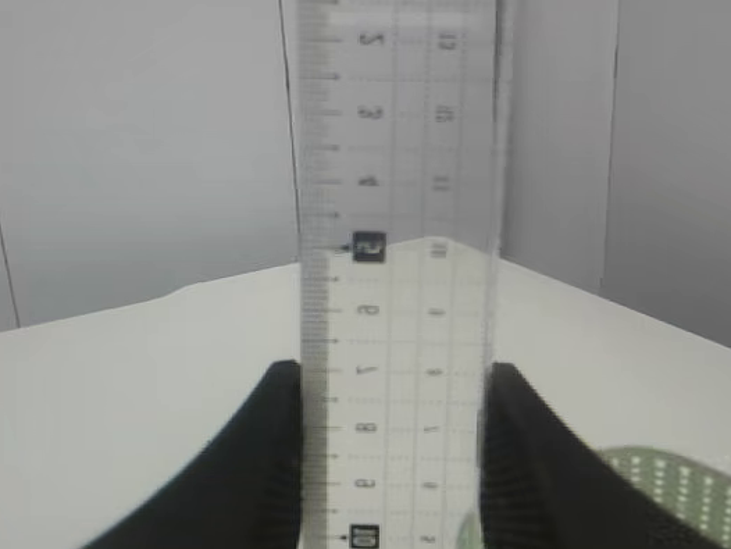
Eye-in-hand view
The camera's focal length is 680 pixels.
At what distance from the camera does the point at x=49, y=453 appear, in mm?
543mm.
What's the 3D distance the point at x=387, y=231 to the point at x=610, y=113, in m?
0.987m.
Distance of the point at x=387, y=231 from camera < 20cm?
Yes.
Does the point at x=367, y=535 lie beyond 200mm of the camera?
No.
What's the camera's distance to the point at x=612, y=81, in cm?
98.1cm.
